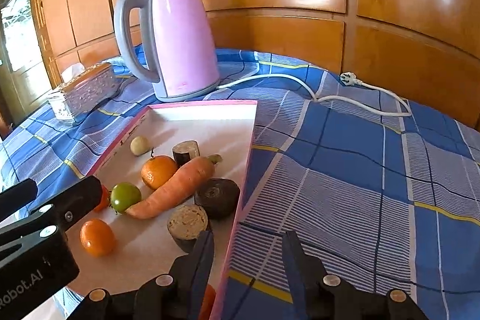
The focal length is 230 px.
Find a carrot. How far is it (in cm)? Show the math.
Location: (199, 170)
Edge pixels: (168, 179), (184, 199)
Size in pixels = sqrt((184 - 168)^2 + (199 - 179)^2) = 26 px
Real size: about 2.5 cm
Depth = focal length * real size / size in pixels = 230 * 2.5 / 26 = 22.1 cm
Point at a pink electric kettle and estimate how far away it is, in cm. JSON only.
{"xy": [178, 45], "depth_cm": 34.4}
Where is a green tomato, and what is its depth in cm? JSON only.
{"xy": [126, 195], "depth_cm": 20.3}
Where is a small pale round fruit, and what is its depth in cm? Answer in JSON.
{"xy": [139, 145], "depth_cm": 28.1}
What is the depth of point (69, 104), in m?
0.389
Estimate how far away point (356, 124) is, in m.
0.322
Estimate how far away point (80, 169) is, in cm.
28.3
